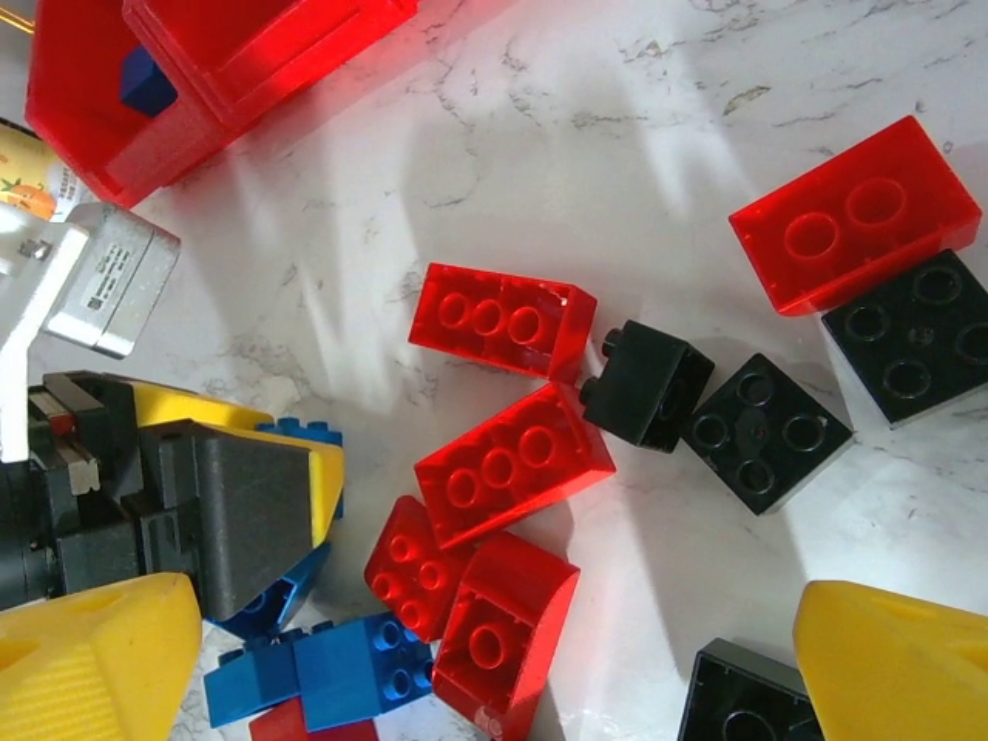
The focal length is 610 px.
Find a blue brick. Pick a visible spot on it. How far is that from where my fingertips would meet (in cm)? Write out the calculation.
Where the fingertips would meet: at (497, 610), depth ≈ 9.3 cm
Blue brick: at (255, 678), depth ≈ 21.3 cm
Forward = object depth - fingertip depth = 21.3 - 9.3 = 12.0 cm
Right of the fingertips ≈ -8.5 cm
Down from the fingertips ≈ 7.1 cm
Straight-line distance = √(forward² + right² + down²) = √(12.0² + (-8.5)² + 7.1²) = 16.3 cm
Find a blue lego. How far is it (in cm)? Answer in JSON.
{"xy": [365, 667], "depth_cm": 20.6}
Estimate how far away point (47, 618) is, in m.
0.075
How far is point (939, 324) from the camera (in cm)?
14.0
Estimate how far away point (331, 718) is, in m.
0.211
